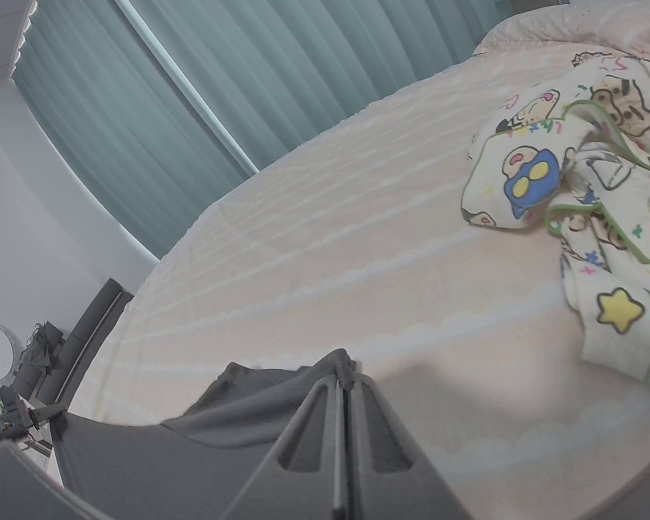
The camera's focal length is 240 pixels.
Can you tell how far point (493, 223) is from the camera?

154 millimeters

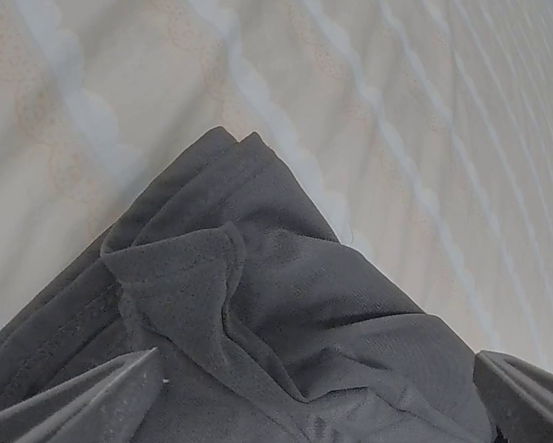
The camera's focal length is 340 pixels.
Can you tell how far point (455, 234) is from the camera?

254 millimeters

